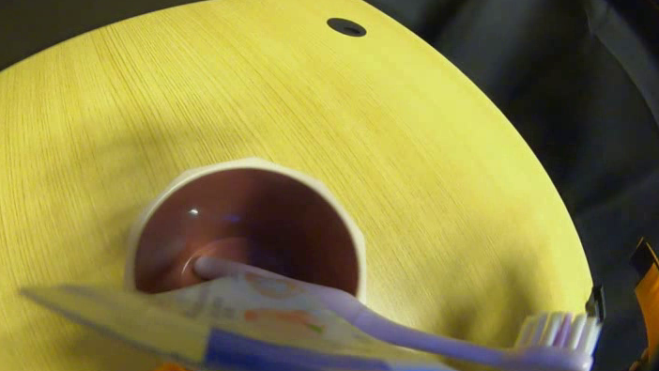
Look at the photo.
Tell me how far into the scene the surface at (x=84, y=347) sits, measured from the camera. Reply in plain English.
=> The surface at (x=84, y=347) sits about 113 millimetres away.
Tell me how far into the scene the surface at (x=316, y=162) sits, measured from the camera. Reply in plain English.
=> The surface at (x=316, y=162) sits about 235 millimetres away.
Tell me how far into the scene the surface at (x=162, y=146) sits, measured from the camera. Reply in plain English.
=> The surface at (x=162, y=146) sits about 197 millimetres away.
Tell me how far into the scene the surface at (x=71, y=37) sits, measured from the camera. Reply in plain English.
=> The surface at (x=71, y=37) sits about 212 millimetres away.
Tell me how far into the scene the surface at (x=375, y=28) sits, measured from the camera. Reply in plain English.
=> The surface at (x=375, y=28) sits about 391 millimetres away.
